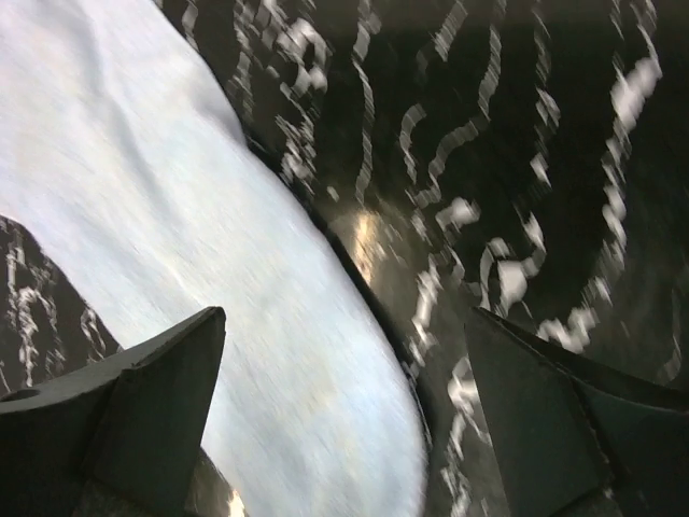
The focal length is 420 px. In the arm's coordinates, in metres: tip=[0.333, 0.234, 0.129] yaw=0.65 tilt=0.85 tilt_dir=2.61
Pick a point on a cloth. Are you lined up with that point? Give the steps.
Cloth: at (130, 175)
Spot straight below the gripper: (423, 275)
Gap right in the picture ≈ -0.238 m
Gap up in the picture ≈ 0.072 m
Picture right, in the arm's axes = (cos(yaw), sin(yaw)) = (cos(0.65), sin(0.65)) = (0.796, 0.605)
Picture up, in the arm's axes = (-sin(yaw), cos(yaw)) = (-0.605, 0.796)
Move = gap right * picture right + gap up * picture up = -0.238 * (0.796, 0.605) + 0.072 * (-0.605, 0.796) = (-0.233, -0.087) m
Target = tip + move = (0.333, 0.234) + (-0.233, -0.087) = (0.100, 0.147) m
Distance to move = sqrt((-0.233)^2 + (-0.087)^2) = 0.249 m
Lined up (within 0.02 m)? 0.249 >= 0.02, so no
